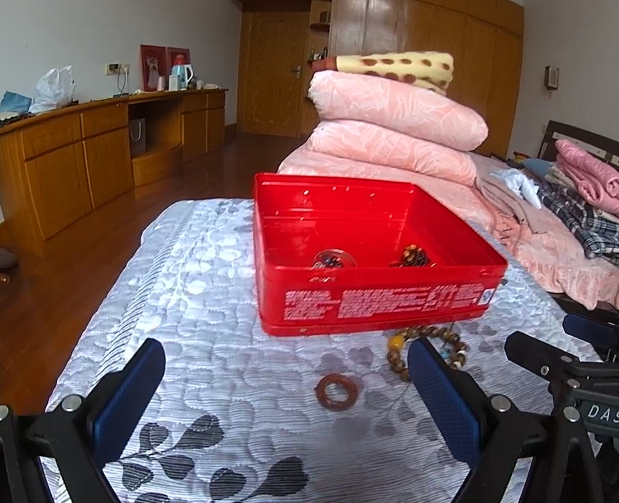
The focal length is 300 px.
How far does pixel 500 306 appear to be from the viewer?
0.302 m

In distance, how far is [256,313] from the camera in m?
0.257

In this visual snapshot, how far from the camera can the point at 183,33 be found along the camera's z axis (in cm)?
217.1

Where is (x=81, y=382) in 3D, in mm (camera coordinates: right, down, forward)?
(-167, 97, 155)

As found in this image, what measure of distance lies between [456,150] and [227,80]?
3422 mm

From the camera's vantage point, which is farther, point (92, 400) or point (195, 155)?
point (195, 155)

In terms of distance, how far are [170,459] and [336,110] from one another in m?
1.037

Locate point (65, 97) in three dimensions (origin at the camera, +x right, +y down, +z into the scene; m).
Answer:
(-1.224, -0.818, 0.980)

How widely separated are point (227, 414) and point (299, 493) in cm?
7.0

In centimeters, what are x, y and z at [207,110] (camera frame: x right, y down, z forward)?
(-88.2, -126.9, 232.7)

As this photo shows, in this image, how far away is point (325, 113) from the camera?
99.4 cm

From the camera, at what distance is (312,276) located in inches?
8.18

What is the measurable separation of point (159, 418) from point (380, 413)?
150 millimetres

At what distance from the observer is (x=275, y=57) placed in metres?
3.369

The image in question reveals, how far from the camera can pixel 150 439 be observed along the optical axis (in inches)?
5.42

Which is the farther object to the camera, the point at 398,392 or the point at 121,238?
the point at 121,238

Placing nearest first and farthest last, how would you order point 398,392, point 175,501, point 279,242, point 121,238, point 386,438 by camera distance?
1. point 175,501
2. point 386,438
3. point 398,392
4. point 279,242
5. point 121,238

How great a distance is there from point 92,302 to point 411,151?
1.273 meters

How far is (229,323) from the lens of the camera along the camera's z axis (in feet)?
0.789

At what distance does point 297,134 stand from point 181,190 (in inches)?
96.83

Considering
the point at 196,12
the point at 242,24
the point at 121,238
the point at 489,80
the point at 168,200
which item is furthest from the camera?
the point at 242,24

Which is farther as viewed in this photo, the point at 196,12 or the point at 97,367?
the point at 196,12

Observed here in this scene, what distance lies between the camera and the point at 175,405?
0.163 m
